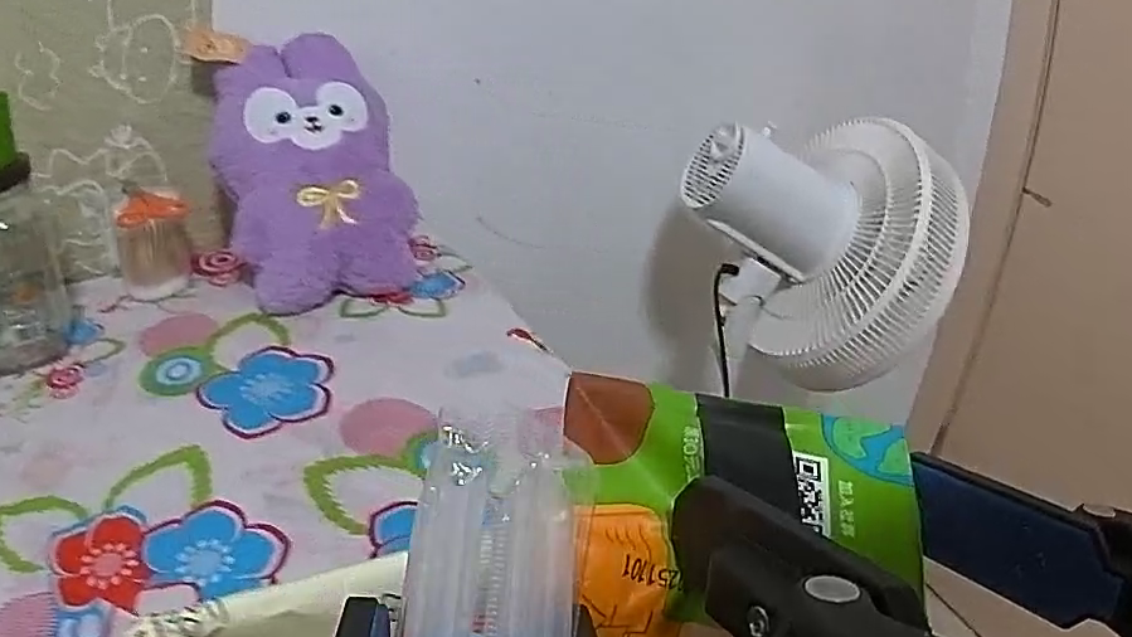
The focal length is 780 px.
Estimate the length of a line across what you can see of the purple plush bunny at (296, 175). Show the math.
Actual size ≈ 11.9 cm
Opposite edges: (228, 191), (388, 154)
Apparent size = √((388 − 228)² + (191 − 154)²) = 164 px
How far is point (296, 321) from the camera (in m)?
0.524
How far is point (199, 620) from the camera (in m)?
0.191
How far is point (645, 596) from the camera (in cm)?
12.6
